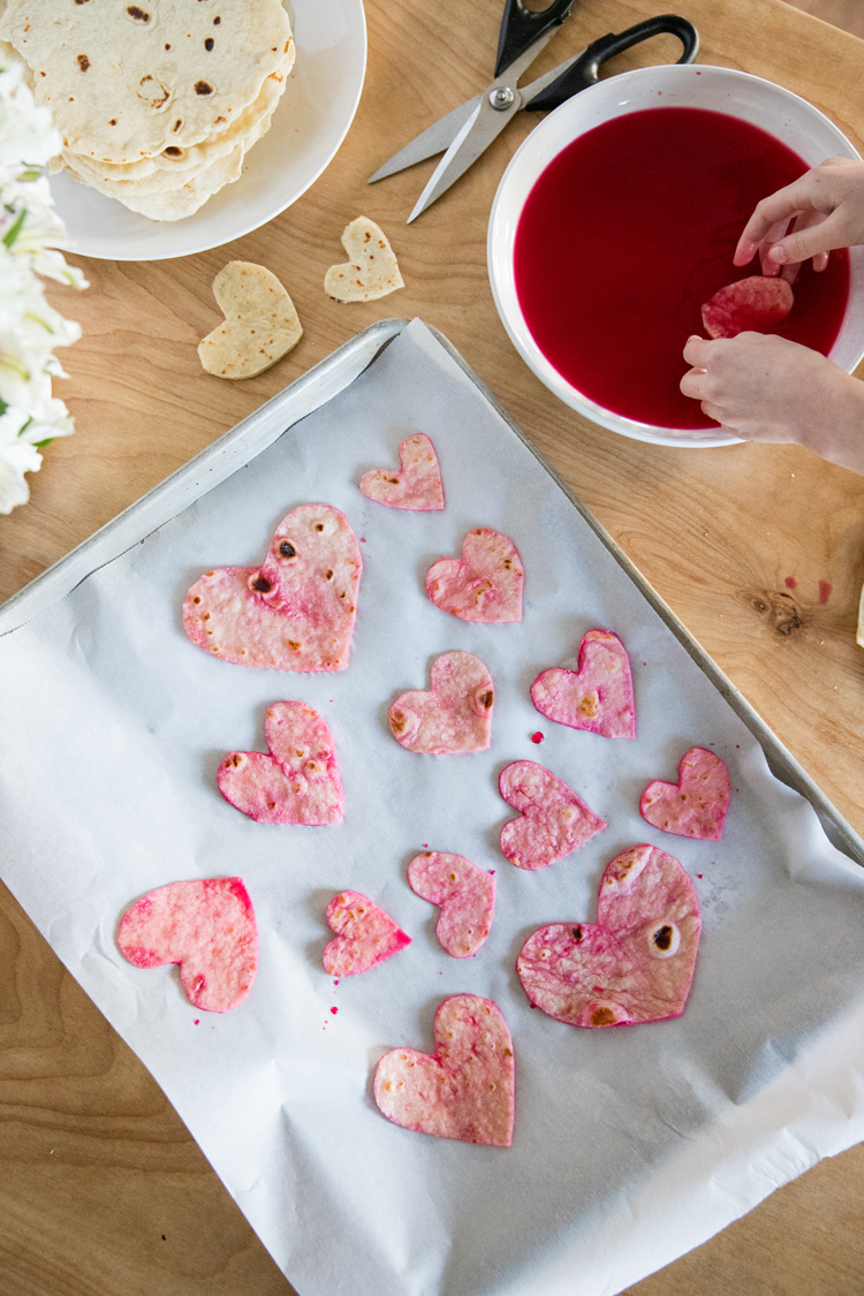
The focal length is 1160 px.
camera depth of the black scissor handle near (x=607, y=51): 678 mm.
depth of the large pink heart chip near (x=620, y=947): 684 mm.
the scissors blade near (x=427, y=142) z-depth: 698 mm.
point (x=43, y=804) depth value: 681 mm.
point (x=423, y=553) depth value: 707 mm.
